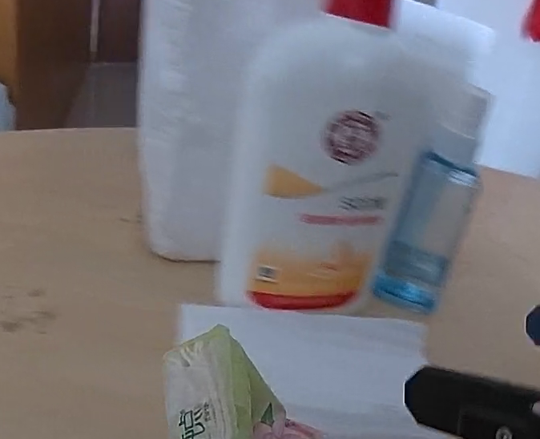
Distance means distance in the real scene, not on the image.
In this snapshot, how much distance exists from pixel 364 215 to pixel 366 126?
0.04 meters

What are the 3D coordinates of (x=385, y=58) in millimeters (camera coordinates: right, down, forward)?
(45, -64, 180)

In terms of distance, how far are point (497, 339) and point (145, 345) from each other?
202 mm

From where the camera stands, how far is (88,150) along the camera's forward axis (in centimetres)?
39.1

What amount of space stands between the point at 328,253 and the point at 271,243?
0.03 m

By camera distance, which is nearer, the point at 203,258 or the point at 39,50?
the point at 203,258

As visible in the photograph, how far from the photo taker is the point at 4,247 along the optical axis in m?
0.26

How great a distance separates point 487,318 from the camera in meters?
0.28

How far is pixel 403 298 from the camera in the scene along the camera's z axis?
273 millimetres

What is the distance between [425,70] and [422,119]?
0.02 meters

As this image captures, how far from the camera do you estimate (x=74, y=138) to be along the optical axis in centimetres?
41.2

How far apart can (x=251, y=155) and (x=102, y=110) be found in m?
2.73

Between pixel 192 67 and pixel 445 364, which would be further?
pixel 445 364

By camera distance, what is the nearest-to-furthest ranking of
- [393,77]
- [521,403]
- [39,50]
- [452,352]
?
[521,403]
[393,77]
[452,352]
[39,50]

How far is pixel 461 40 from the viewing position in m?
0.24

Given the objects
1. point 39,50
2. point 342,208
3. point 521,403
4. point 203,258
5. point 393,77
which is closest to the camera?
point 521,403

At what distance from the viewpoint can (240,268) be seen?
22.0 cm

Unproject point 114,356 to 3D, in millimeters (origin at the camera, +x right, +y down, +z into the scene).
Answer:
(-68, 59, 204)

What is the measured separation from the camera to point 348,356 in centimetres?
20.8

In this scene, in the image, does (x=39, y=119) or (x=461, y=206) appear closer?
(x=461, y=206)

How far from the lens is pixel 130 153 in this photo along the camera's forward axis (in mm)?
394

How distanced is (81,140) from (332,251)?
28.2 cm

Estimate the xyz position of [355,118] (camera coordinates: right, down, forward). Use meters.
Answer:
(0.033, -0.039, 0.186)
